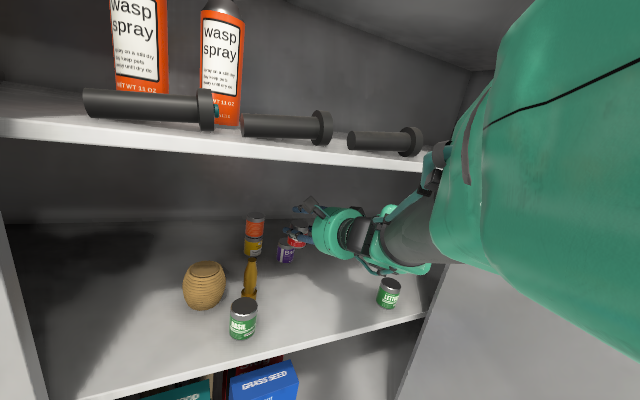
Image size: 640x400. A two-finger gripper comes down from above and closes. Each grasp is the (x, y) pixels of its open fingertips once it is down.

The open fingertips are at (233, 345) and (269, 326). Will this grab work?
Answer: No

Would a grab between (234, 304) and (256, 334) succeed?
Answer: Yes

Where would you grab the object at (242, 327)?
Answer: [[223, 320], [262, 318]]

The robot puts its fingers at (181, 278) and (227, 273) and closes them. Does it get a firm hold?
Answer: Yes

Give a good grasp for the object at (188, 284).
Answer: [[179, 285], [228, 280]]

